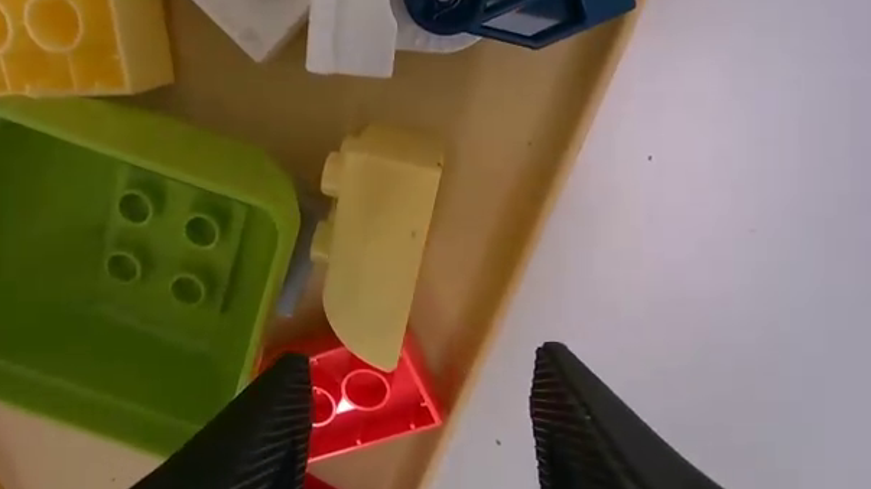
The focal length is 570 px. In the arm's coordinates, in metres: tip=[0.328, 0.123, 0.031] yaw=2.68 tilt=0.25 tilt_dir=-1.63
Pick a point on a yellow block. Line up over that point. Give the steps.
Yellow block: pixel (55, 18)
Going straight down, the gripper lands at: (445, 254)
Error right in the image ~ -0.082 m
Error up in the image ~ 0.061 m
Image right, in the arm's axes = (cos(yaw), sin(yaw)) = (cos(2.68), sin(2.68)) = (-0.895, 0.445)
Image up, in the arm's axes = (-sin(yaw), cos(yaw)) = (-0.445, -0.895)
Move = error right * image right + error up * image up = -0.082 * (-0.895, 0.445) + 0.061 * (-0.445, -0.895) = (0.046, -0.091) m
Goal = tip + move = (0.328, 0.123) + (0.046, -0.091) = (0.374, 0.032) m
Distance to move = sqrt(0.046**2 + (-0.091)**2) = 0.102 m
Lined up already (within 0.02 m)? 0.102 >= 0.02, so no
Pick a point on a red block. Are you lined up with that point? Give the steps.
Red block: pixel (367, 394)
Going straight down, the gripper lands at: (445, 254)
Error right in the image ~ -0.020 m
Error up in the image ~ -0.038 m
Image right, in the arm's axes = (cos(yaw), sin(yaw)) = (cos(2.68), sin(2.68)) = (-0.895, 0.445)
Image up, in the arm's axes = (-sin(yaw), cos(yaw)) = (-0.445, -0.895)
Move = error right * image right + error up * image up = -0.020 * (-0.895, 0.445) + (-0.038) * (-0.445, -0.895) = (0.035, 0.025) m
Goal = tip + move = (0.328, 0.123) + (0.035, 0.025) = (0.363, 0.148) m
Distance to move = sqrt(0.035**2 + 0.025**2) = 0.043 m
Lined up (within 0.02 m)? 0.043 >= 0.02, so no
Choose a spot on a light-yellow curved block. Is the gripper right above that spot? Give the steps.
Light-yellow curved block: pixel (382, 232)
Going straight down, the gripper lands at: (445, 254)
Error right in the image ~ -0.011 m
Error up in the image ~ 0.017 m
Image right, in the arm's axes = (cos(yaw), sin(yaw)) = (cos(2.68), sin(2.68)) = (-0.895, 0.445)
Image up, in the arm's axes = (-sin(yaw), cos(yaw)) = (-0.445, -0.895)
Move = error right * image right + error up * image up = -0.011 * (-0.895, 0.445) + 0.017 * (-0.445, -0.895) = (0.002, -0.020) m
Goal = tip + move = (0.328, 0.123) + (0.002, -0.020) = (0.330, 0.103) m
Distance to move = sqrt(0.002**2 + (-0.020)**2) = 0.02010 m
Lined up (within 0.02 m)? 0.02010 >= 0.02, so no
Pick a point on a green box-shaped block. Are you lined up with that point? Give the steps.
Green box-shaped block: pixel (111, 257)
Going straight down, the gripper lands at: (445, 254)
Error right in the image ~ -0.079 m
Error up in the image ~ 0.006 m
Image right, in the arm's axes = (cos(yaw), sin(yaw)) = (cos(2.68), sin(2.68)) = (-0.895, 0.445)
Image up, in the arm's axes = (-sin(yaw), cos(yaw)) = (-0.445, -0.895)
Move = error right * image right + error up * image up = -0.079 * (-0.895, 0.445) + 0.006 * (-0.445, -0.895) = (0.068, -0.041) m
Goal = tip + move = (0.328, 0.123) + (0.068, -0.041) = (0.396, 0.082) m
Distance to move = sqrt(0.068**2 + (-0.041)**2) = 0.079 m
Lined up (within 0.02 m)? 0.079 >= 0.02, so no
